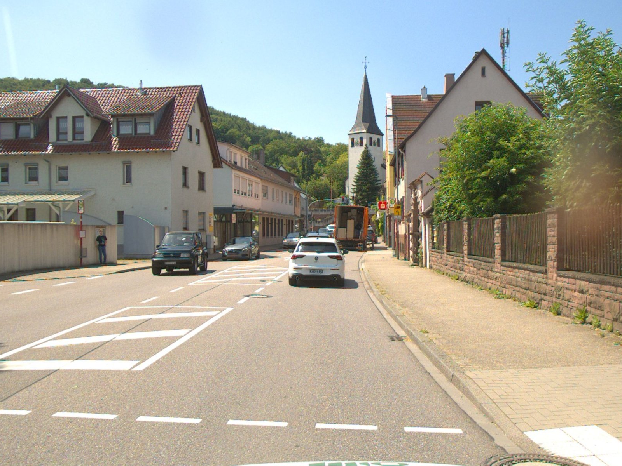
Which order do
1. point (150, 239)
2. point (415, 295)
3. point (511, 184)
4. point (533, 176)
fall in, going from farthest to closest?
point (150, 239) → point (511, 184) → point (533, 176) → point (415, 295)

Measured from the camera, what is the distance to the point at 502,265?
14758 millimetres

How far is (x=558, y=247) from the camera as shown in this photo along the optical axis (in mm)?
11127

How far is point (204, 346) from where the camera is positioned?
862 cm

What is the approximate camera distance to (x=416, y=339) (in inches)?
375

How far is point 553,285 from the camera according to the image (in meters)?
11.3

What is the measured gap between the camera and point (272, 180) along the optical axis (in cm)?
7154

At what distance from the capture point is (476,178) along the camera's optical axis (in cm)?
1930

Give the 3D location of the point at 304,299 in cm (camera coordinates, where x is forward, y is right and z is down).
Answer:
(1517, -16, 154)

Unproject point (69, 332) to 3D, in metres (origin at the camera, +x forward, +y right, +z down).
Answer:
(9.86, -3.75, 1.47)

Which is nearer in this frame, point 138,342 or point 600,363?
point 600,363

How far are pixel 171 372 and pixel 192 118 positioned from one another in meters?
40.1

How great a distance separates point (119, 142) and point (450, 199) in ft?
88.3

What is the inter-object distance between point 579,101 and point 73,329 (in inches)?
385

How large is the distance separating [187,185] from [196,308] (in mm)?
32628

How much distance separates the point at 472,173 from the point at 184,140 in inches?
1109

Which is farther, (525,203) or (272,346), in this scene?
(525,203)

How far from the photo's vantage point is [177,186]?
139 feet

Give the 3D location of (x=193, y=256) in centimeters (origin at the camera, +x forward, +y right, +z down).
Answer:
(2514, -470, 90)

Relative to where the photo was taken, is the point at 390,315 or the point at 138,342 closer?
the point at 138,342

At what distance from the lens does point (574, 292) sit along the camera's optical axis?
407 inches

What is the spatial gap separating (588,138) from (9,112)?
43565mm

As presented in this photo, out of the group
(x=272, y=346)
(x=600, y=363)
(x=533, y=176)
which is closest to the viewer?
(x=600, y=363)
